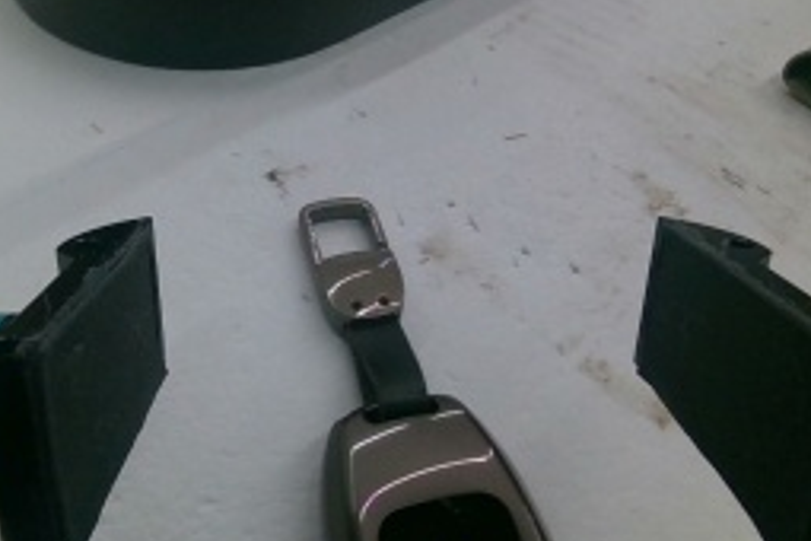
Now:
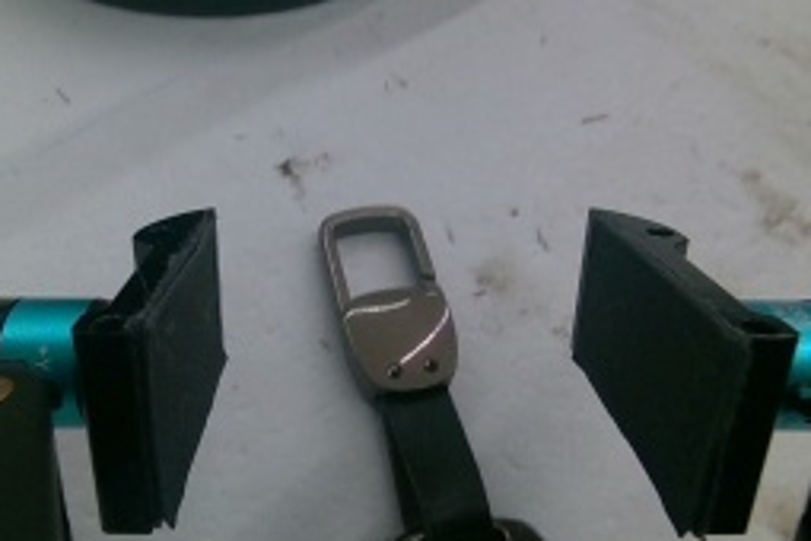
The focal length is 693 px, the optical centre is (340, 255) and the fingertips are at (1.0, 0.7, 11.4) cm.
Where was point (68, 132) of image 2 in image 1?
[102, 153]
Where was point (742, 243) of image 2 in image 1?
[631, 223]
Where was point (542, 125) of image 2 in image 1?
[473, 142]
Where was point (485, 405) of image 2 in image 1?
[429, 336]
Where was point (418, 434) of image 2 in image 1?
[374, 346]
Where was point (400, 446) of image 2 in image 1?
[362, 356]
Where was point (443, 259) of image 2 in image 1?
[396, 236]
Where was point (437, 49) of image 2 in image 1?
[390, 89]
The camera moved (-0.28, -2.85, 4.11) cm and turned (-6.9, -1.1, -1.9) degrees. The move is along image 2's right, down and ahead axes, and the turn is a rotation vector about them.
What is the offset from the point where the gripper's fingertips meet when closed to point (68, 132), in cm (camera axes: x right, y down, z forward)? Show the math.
In image 1: (102, 153)
Lens distortion: small
Corrected for the turn = (102, 153) rotated by (6.9, 1.1, 1.9) degrees = (116, 59)
Disparity in y = 59 - 132 = -73 px
Pixels from centre = 59 - 255 = -196 px
Depth = (focal length · move down - pixels from centre · move ahead) / disparity = (693 · (-2.85) - (-196) · 4.11) / (-73) = (-1975.05 - (-805.56)) / (-73) = -1169.49 / (-73) = 16.0 cm
Right of the camera = (x - centre x) · depth / focal length = (68 - 340) · 16.0 / 693 = -6.3 cm
Down from the camera = (y - centre y) · depth / focal length = (132 - 255) · 16.0 / 693 = -2.8 cm
From the fingertips = (right, down, depth) - fingertips = (-6.3, -2.8, 16.0) - (1.0, 0.7, 11.4) = (-7.3, -3.5, 4.6) cm
Between the fingers? no
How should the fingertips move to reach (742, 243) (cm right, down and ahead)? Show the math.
In image 1: (631, 223)
Lens distortion: small
Corrected for the turn = (631, 223) rotated by (6.9, 1.1, 1.9) degrees = (653, 148)
Disparity in y = 148 - 243 = -95 px
Pixels from centre = 148 - 255 = -107 px
Depth = (focal length · move down - pixels from centre · move ahead) / disparity = (693 · (-2.85) - (-107) · 4.11) / (-95) = (-1975.05 - (-439.77)) / (-95) = -1535.28 / (-95) = 16.2 cm
Right of the camera = (x - centre x) · depth / focal length = (742 - 340) · 16.2 / 693 = 9.4 cm
Down from the camera = (y - centre y) · depth / focal length = (243 - 255) · 16.2 / 693 = -0.3 cm
From the fingertips = (right, down, depth) - fingertips = (9.4, -0.3, 16.2) - (1.0, 0.7, 11.4) = (8.4, -1.0, 4.8) cm
Between the fingers? no
